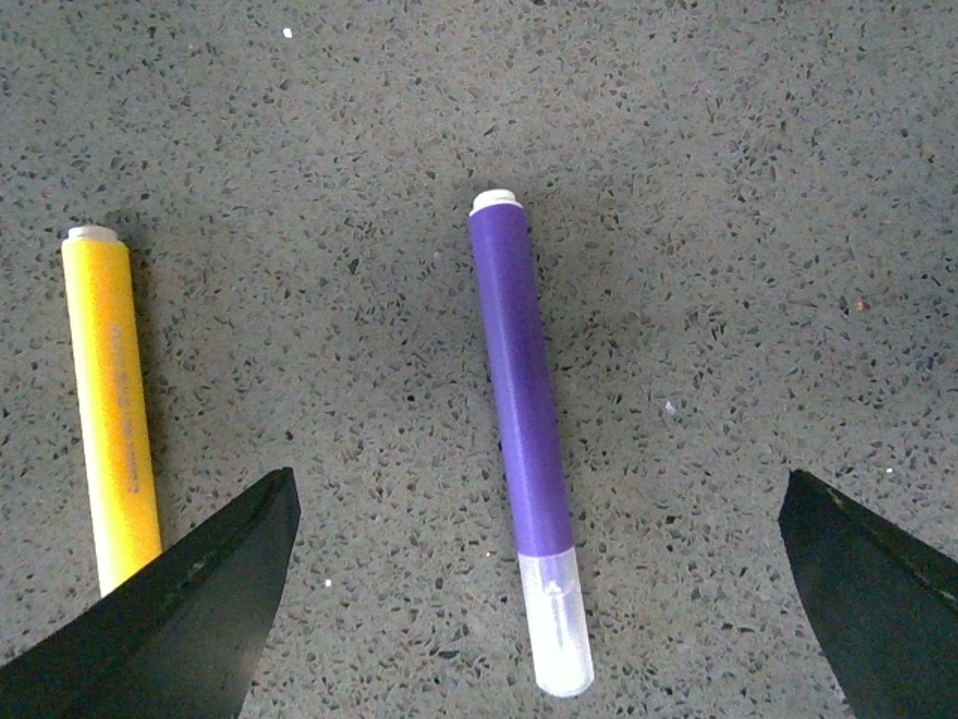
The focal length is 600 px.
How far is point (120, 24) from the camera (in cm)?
18.0
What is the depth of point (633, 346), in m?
0.168
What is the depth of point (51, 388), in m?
0.169
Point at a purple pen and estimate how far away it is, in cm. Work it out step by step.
Position in the image: (497, 217)
Endpoints: (503, 447), (559, 439)
Size in pixels = √((559 − 503)² + (447 − 439)²) = 57 px
Actual size ≈ 1.5 cm
Depth = focal length × actual size ÷ size in pixels = 600 × 1.5 ÷ 57 = 15.8 cm
